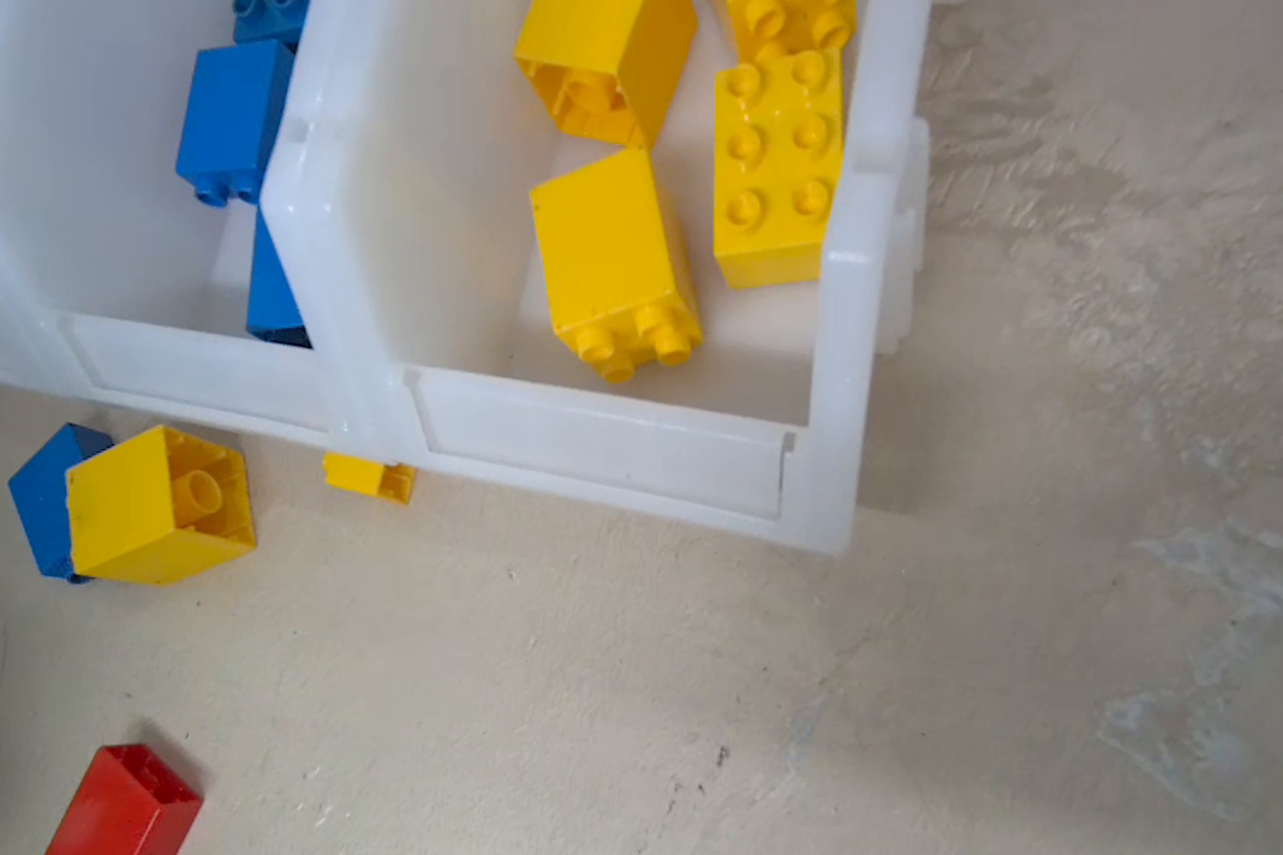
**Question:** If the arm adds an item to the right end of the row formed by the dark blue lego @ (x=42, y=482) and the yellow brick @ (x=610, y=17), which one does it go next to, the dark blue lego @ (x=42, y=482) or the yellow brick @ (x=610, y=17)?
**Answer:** the yellow brick

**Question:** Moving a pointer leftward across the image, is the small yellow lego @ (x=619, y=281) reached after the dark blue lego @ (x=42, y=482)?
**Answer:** no

